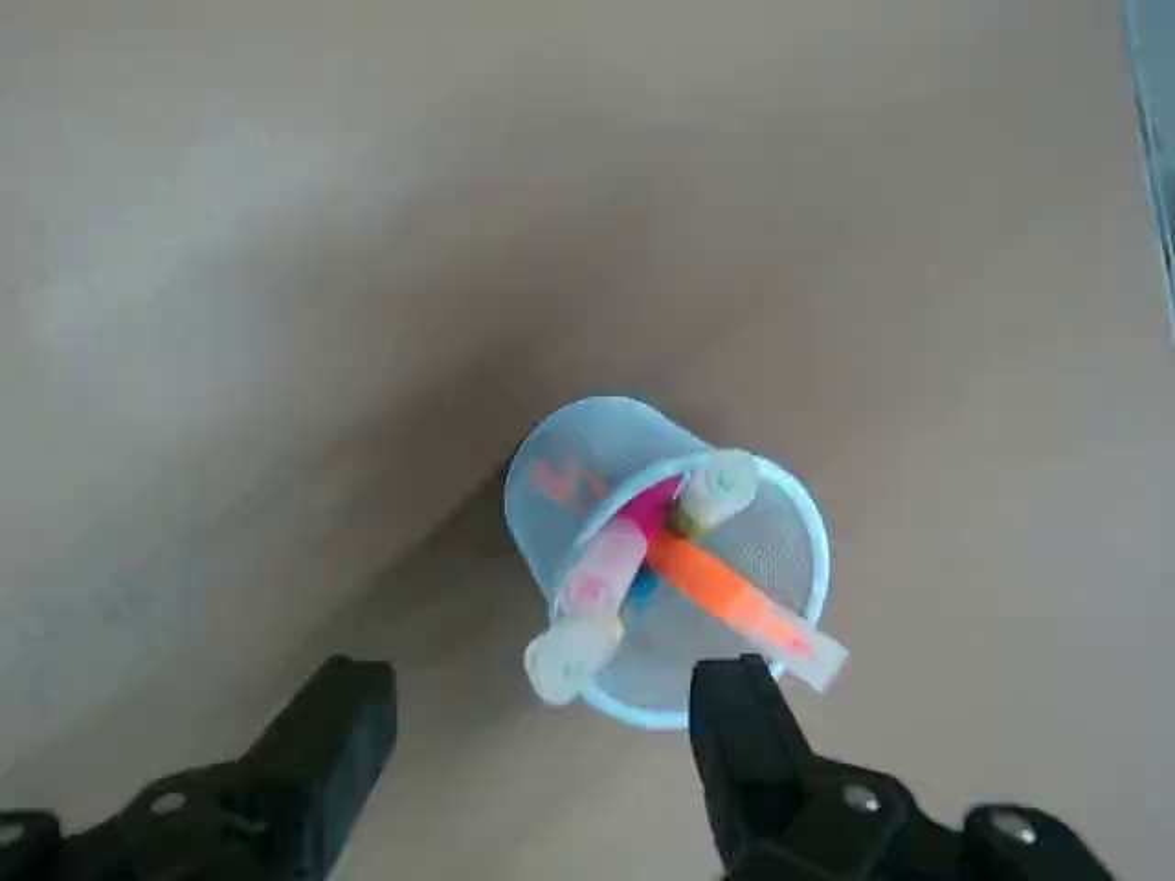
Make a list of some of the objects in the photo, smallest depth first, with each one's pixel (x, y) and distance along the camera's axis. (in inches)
- pink marker: [601, 579]; 7.2 in
- orange highlighter: [808, 654]; 8.5 in
- blue mesh cup: [581, 465]; 9.3 in

